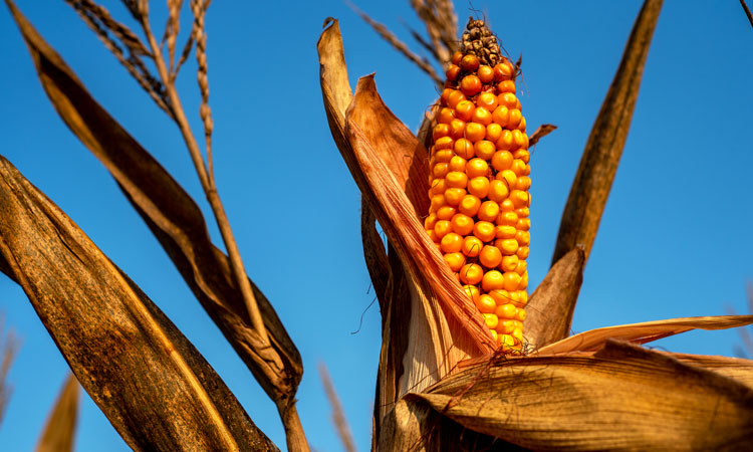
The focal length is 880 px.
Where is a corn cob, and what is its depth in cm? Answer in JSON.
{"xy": [482, 184], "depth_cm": 39.4}
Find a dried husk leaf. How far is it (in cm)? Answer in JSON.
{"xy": [393, 220], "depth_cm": 38.2}
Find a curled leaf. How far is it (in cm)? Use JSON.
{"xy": [555, 300], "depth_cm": 47.4}
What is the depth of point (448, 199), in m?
0.395
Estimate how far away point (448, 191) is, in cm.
39.4
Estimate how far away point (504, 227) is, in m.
0.396
